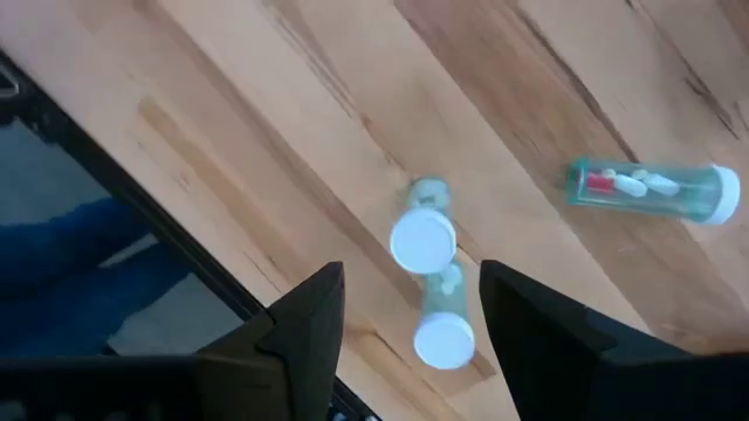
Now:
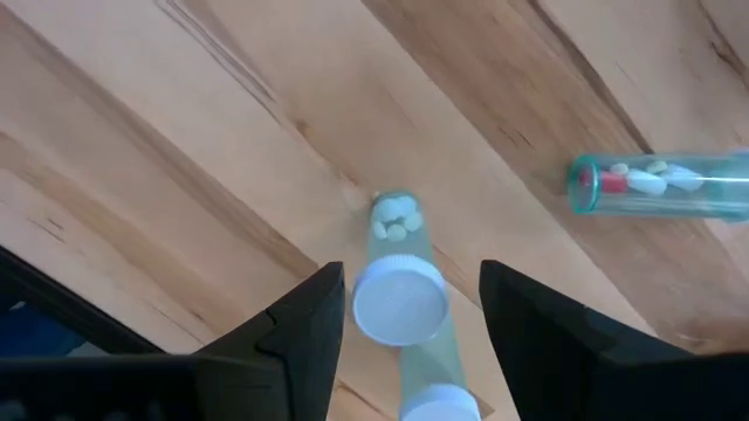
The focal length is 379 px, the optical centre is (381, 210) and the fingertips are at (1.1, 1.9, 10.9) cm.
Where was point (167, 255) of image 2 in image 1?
[259, 212]
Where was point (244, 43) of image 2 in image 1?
[332, 59]
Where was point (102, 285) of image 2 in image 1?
[210, 232]
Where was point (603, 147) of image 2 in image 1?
[597, 155]
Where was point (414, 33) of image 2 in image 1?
[455, 60]
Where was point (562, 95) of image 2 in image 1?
[565, 112]
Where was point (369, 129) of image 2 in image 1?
[415, 127]
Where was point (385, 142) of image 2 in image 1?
[426, 138]
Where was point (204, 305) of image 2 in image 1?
[278, 254]
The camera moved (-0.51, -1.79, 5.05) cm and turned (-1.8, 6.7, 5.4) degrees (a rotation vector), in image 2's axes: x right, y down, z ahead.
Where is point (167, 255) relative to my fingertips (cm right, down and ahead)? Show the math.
Same point in image 1: (259, 212)
Lens distortion: small
Without the rotation = (259, 212) rotated by (1.8, -6.7, -5.4) degrees = (208, 214)
Parallax in x = 208 - 167 = 41 px
Pixels from centre = 208 - 381 = -173 px
Depth = (focal length × move right - pixels from centre × move ahead) / parallax = (379 × (-0.51) - (-173) × 5.05) / 41 = (-193.29 - (-873.65)) / 41 = 680.36 / 41 = 16.6 cm
Right of the camera = (x - centre x) × depth / focal length = (167 - 381) × 16.6 / 379 = -9.4 cm
Down from the camera = (y - centre y) × depth / focal length = (255 - 210) × 16.6 / 379 = 2.0 cm
From the fingertips = (right, down, depth) - fingertips = (-9.4, 2.0, 16.6) - (1.1, 1.9, 10.9) = (-10.5, 0.1, 5.7) cm
Between the fingers? no
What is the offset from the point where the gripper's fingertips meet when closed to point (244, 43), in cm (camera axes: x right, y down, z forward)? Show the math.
Same point in image 1: (332, 59)
Lens distortion: small
Without the rotation = (332, 59) rotated by (1.8, -6.7, -5.4) degrees = (270, 49)
Parallax in x = 270 - 244 = 26 px
Pixels from centre = 270 - 381 = -111 px
Depth = (focal length × move right - pixels from centre × move ahead) / parallax = (379 × (-0.51) - (-111) × 5.05) / 26 = (-193.29 - (-560.55)) / 26 = 367.26 / 26 = 14.1 cm
Right of the camera = (x - centre x) × depth / focal length = (244 - 381) × 14.1 / 379 = -5.1 cm
Down from the camera = (y - centre y) × depth / focal length = (43 - 210) × 14.1 / 379 = -6.2 cm
From the fingertips = (right, down, depth) - fingertips = (-5.1, -6.2, 14.1) - (1.1, 1.9, 10.9) = (-6.2, -8.1, 3.2) cm
Between the fingers? no
